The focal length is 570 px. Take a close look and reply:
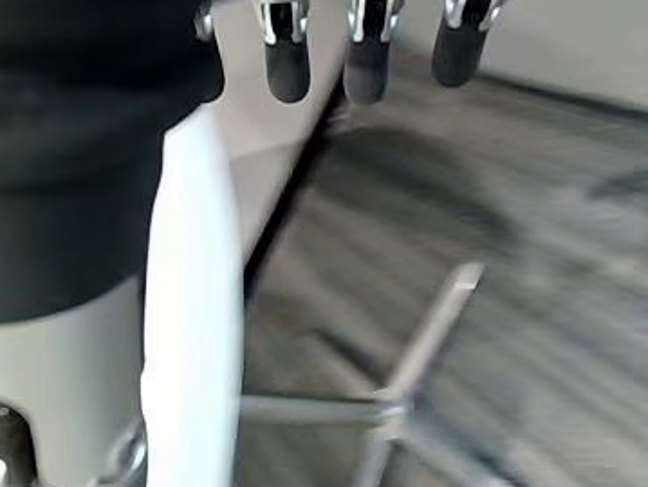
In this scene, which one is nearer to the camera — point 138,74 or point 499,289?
point 138,74

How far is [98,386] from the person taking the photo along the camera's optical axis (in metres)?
0.076

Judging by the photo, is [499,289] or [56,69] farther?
[499,289]

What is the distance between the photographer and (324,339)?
0.870 meters

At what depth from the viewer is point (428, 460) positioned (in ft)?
2.307

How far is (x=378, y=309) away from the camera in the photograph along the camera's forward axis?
0.822 m

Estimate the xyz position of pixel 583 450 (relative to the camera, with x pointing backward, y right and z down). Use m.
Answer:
(-0.625, 0.262, 0.209)

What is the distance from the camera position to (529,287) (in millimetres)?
698

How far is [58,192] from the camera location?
5.4cm

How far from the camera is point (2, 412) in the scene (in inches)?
2.86

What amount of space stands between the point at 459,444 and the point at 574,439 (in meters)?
0.127

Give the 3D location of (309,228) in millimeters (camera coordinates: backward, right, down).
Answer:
(-938, -24, -26)

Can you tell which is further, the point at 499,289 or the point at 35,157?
the point at 499,289

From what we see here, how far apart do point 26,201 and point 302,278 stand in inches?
34.39

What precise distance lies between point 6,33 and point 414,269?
77.7 centimetres

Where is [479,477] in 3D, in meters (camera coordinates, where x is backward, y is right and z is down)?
(-0.668, 0.169, 0.257)

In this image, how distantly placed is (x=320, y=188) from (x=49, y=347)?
0.881 meters

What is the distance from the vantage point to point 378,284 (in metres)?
0.833

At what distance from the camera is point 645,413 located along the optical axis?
1.965 ft
